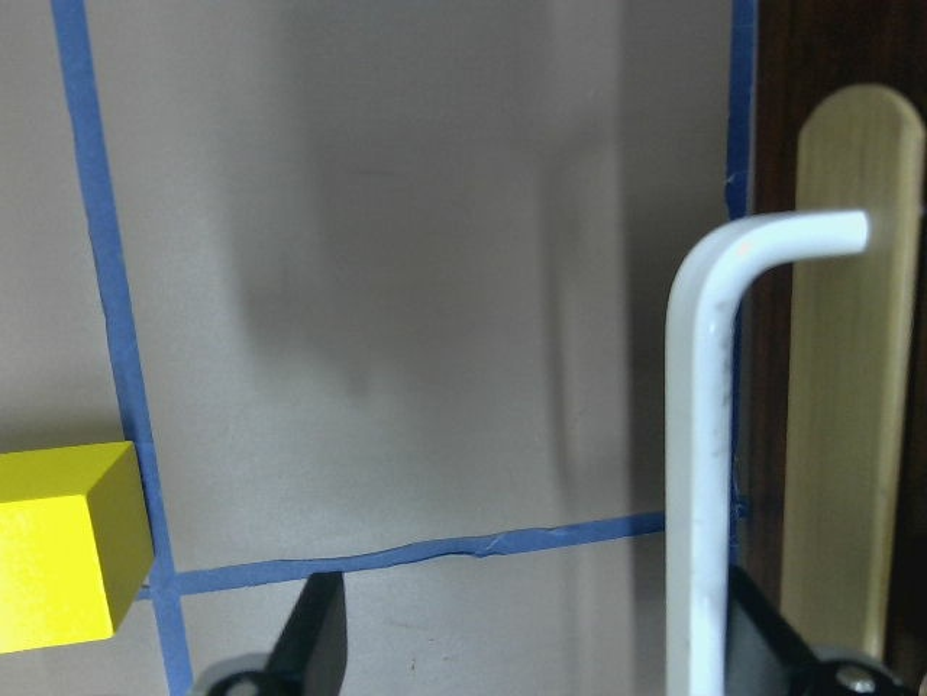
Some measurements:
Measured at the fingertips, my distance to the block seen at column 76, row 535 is 142 millimeters.
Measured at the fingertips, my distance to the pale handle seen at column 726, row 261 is 92 millimeters.
